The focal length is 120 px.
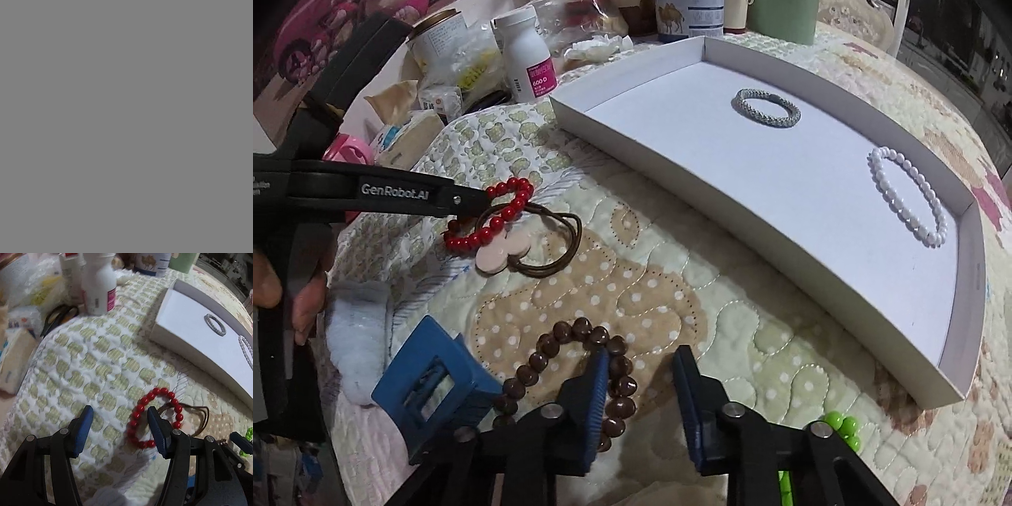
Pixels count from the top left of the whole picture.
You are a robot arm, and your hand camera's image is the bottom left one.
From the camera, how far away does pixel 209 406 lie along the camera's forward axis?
0.454 ft

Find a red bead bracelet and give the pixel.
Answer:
[180,417]

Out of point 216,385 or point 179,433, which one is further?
point 216,385

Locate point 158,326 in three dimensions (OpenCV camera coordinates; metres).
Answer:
(0.038, -0.062, 0.126)

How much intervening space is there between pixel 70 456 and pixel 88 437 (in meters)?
0.054

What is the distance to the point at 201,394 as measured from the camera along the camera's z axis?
0.142 metres

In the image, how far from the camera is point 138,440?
0.377ft

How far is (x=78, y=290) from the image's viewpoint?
143 mm

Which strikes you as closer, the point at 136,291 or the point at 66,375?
the point at 66,375

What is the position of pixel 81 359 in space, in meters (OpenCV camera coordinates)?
(-0.053, -0.023, 0.133)

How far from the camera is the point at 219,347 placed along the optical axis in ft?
0.560

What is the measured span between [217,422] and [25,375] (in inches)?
11.17

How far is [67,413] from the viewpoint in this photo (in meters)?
0.119

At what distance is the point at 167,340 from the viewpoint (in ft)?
0.454

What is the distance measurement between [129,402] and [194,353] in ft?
0.330

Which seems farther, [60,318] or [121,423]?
[60,318]

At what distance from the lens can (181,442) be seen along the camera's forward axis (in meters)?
0.066

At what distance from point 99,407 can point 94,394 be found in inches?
0.60
